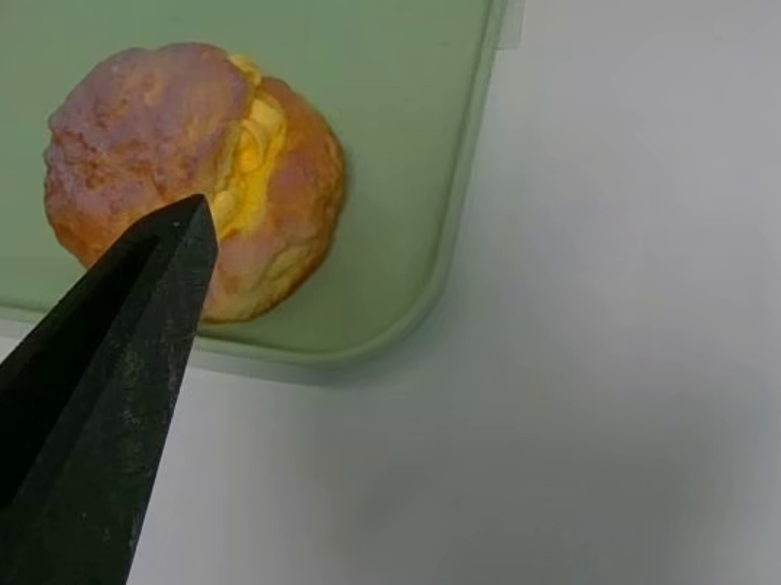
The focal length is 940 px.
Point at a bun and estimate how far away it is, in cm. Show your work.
Pixel: (174, 126)
Edges: (55, 112), (331, 237)
Apparent size = √((331 − 55)² + (237 − 112)²) = 303 px
True size ≈ 7.5 cm
Depth = focal length × true size / apparent size = 940 × 7.5 / 303 = 23.3 cm
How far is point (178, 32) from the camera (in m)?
0.31
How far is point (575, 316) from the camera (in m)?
0.26
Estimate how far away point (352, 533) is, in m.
0.24
